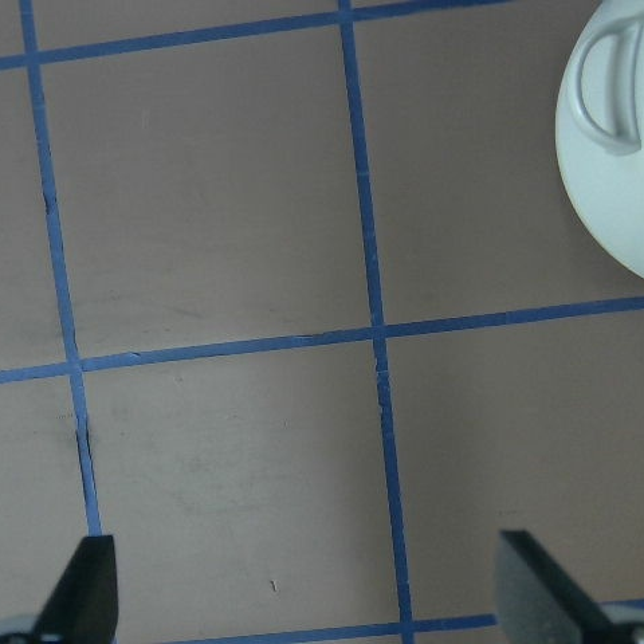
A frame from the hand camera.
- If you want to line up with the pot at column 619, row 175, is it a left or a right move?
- right
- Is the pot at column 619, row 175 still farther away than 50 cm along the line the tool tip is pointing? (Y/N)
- N
